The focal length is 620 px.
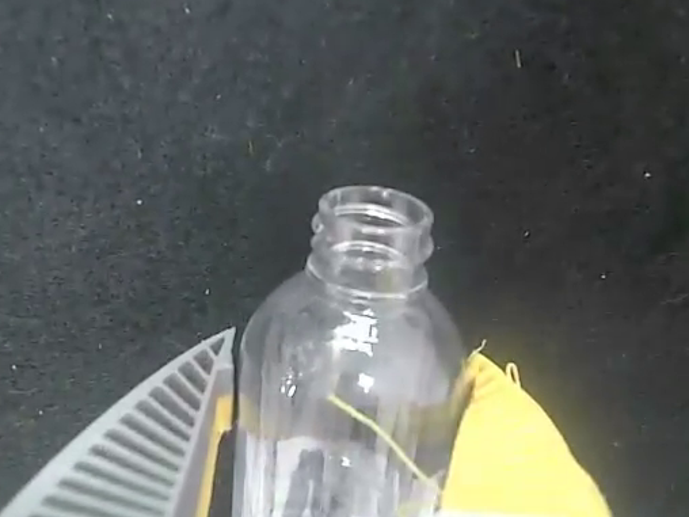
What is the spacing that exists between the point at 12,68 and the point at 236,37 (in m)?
0.044

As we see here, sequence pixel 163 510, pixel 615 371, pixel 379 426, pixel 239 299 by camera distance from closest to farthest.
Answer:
1. pixel 163 510
2. pixel 379 426
3. pixel 239 299
4. pixel 615 371

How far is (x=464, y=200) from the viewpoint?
0.468 ft

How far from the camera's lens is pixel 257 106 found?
0.415ft

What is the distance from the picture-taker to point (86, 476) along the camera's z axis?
8.6cm

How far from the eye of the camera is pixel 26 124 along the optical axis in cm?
12.3

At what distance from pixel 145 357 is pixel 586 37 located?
12.4 centimetres

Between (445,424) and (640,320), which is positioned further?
(640,320)

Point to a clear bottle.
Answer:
[372, 234]

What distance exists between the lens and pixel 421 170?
13.8cm

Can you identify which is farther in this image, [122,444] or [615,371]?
[615,371]

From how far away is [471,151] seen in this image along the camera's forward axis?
0.449 feet

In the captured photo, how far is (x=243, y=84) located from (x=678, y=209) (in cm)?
10.5

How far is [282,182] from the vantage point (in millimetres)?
135

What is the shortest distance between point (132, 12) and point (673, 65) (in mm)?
110

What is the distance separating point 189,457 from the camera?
9.4 cm

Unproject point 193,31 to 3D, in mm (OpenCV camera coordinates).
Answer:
(-29, -44, 118)

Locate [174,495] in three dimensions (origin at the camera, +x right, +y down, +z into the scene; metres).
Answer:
(-0.024, 0.034, 0.086)
